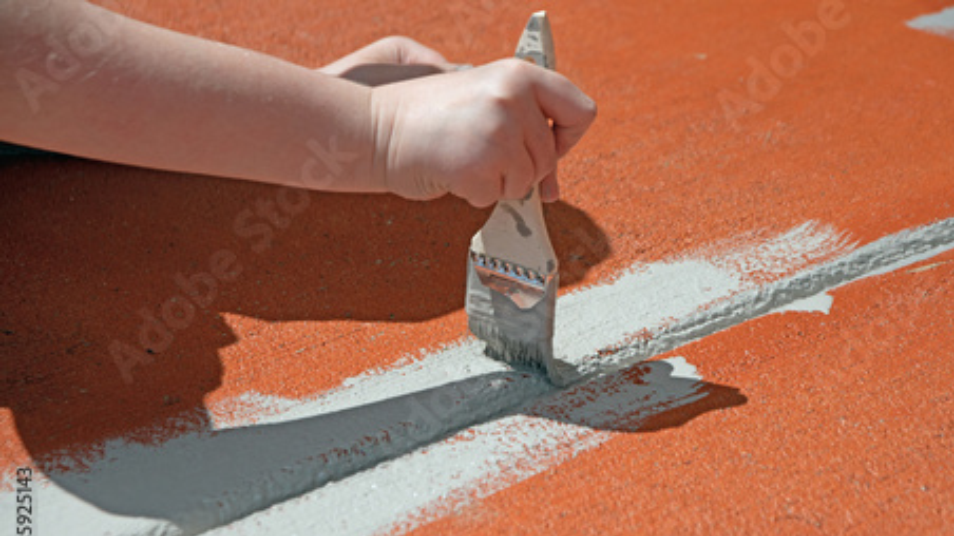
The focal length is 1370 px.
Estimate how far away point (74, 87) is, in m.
0.610
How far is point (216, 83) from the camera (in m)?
0.628
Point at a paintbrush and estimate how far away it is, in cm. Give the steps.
Position in the image: (518, 258)
Endpoints: (513, 364), (535, 13)
Size in the image = √((535 − 513)² + (364 − 13)²) = 352 px
Actual size ≈ 18.5 cm
Distance = focal length × actual size / size in the image = 1370 × 18.5 / 352 = 72.0 cm
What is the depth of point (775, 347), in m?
0.748
